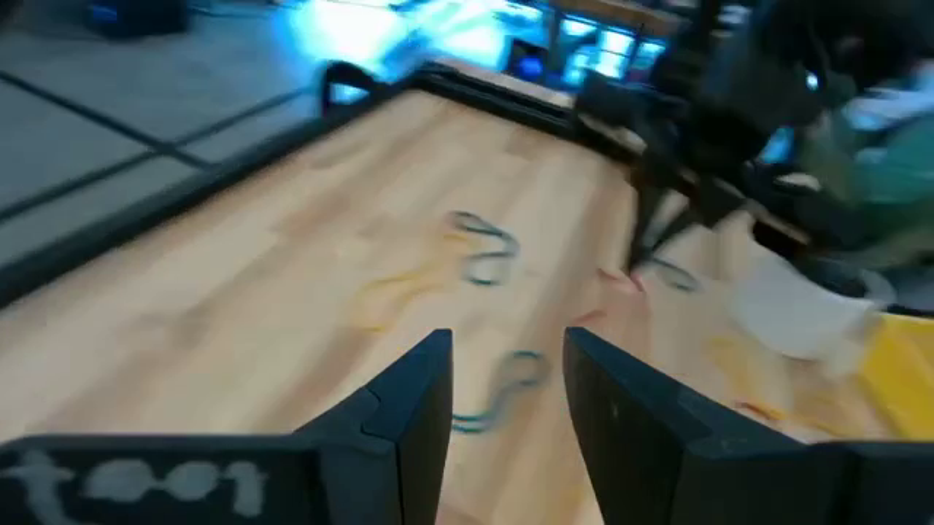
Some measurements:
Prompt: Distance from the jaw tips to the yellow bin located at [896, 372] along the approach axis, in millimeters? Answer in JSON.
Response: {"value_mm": 234}

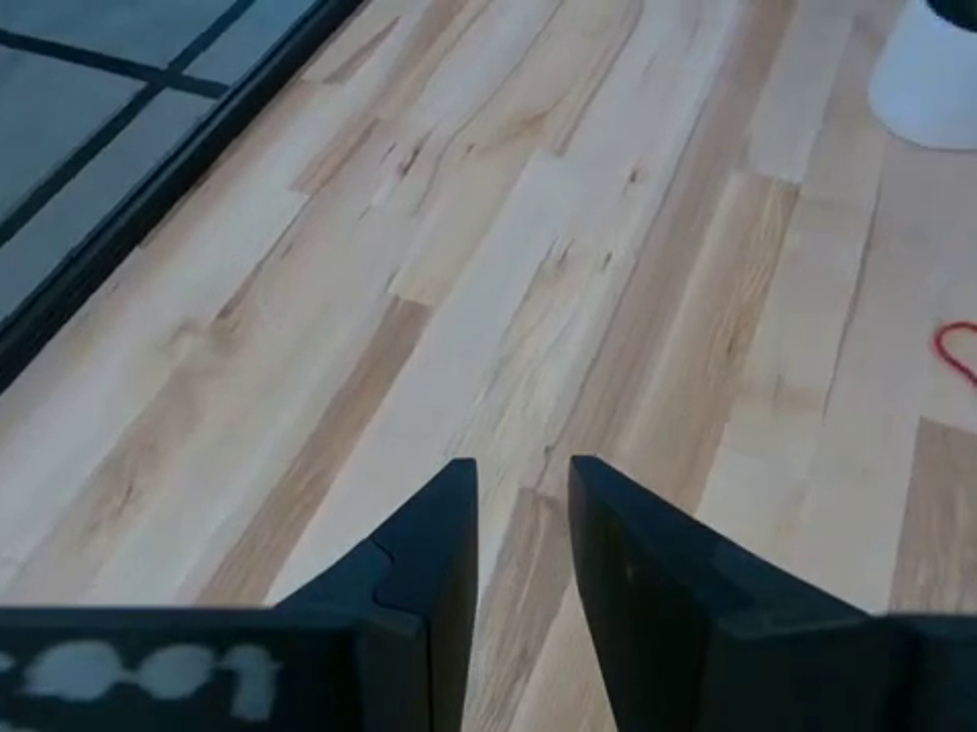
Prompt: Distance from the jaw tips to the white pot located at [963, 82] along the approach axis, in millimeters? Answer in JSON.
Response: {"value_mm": 332}

